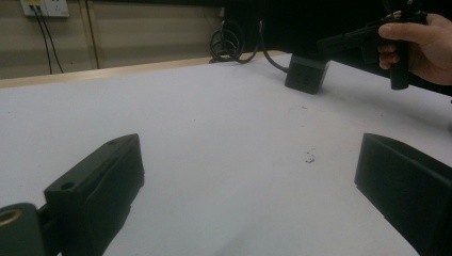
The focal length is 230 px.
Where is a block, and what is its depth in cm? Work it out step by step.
Pixel: (306, 75)
Edges: (287, 69), (323, 79)
Apparent size = √((323 - 287)² + (79 - 69)²) = 37 px
True size ≈ 6.2 cm
Depth = focal length · true size / apparent size = 230 · 6.2 / 37 = 38.5 cm
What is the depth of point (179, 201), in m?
0.181
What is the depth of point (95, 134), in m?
0.238
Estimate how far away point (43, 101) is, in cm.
27.9
